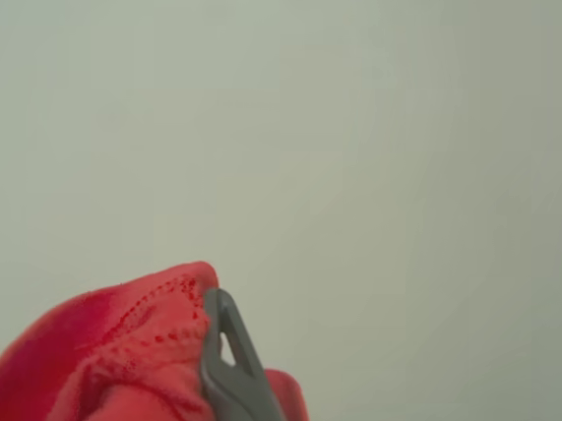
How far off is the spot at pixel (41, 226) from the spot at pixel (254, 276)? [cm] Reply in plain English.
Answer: Measured point to point, the spot at pixel (254, 276) and the spot at pixel (41, 226) are 29.9cm apart.
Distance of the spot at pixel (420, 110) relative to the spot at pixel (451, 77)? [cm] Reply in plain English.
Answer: Measured point to point, the spot at pixel (451, 77) and the spot at pixel (420, 110) are 6.6cm apart.
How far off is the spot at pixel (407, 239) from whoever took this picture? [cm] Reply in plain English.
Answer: In camera coordinates, the spot at pixel (407, 239) has a depth of 74.6cm.
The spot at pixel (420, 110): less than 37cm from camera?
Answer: No
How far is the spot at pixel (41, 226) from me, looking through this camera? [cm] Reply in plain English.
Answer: From the viewpoint of this photo, the spot at pixel (41, 226) is 60.1cm away.
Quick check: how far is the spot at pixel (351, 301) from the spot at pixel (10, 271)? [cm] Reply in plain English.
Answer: The distance of the spot at pixel (351, 301) from the spot at pixel (10, 271) is about 48.5cm.
